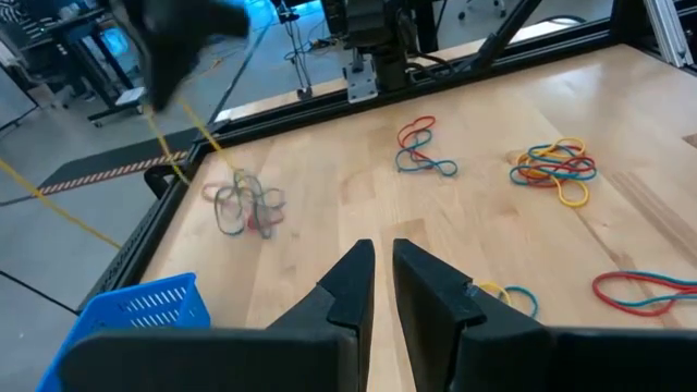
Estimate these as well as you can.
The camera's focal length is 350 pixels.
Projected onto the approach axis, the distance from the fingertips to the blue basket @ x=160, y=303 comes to 18 centimeters.
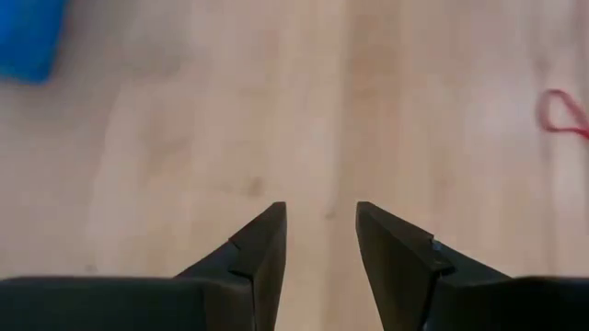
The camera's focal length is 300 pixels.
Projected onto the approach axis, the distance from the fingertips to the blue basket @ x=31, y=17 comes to 5 centimeters.
